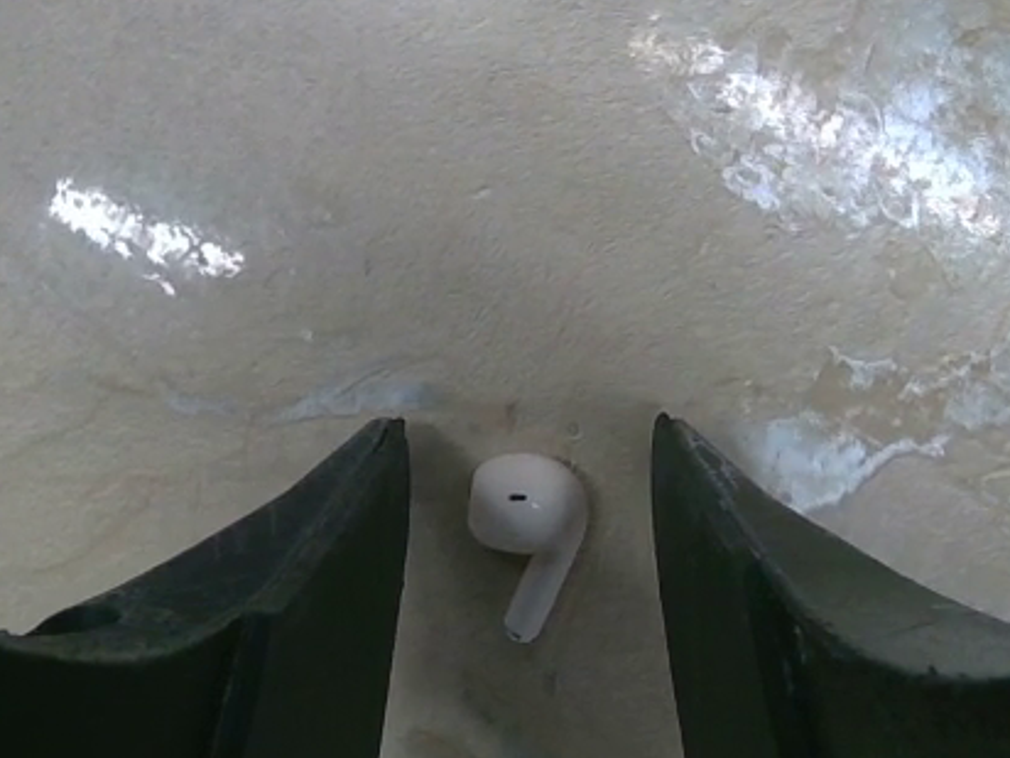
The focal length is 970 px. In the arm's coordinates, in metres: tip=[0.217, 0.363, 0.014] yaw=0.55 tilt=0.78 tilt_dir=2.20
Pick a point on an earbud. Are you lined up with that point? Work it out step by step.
Earbud: pixel (525, 501)
Where the gripper would land, going straight down: (529, 437)
Gap right in the image ≈ -0.001 m
Gap up in the image ≈ -0.010 m
Image right, in the arm's axes = (cos(yaw), sin(yaw)) = (cos(0.55), sin(0.55)) = (0.853, 0.523)
Image up, in the arm's axes = (-sin(yaw), cos(yaw)) = (-0.523, 0.853)
Move = gap right * image right + gap up * image up = -0.001 * (0.853, 0.523) + (-0.010) * (-0.523, 0.853) = (0.004, -0.009) m
Goal = tip + move = (0.217, 0.363) + (0.004, -0.009) = (0.221, 0.354) m
Distance to move = sqrt(0.004^2 + (-0.009)^2) = 0.010 m
Lined up (within 0.02 m)? 0.010 < 0.02, so yes
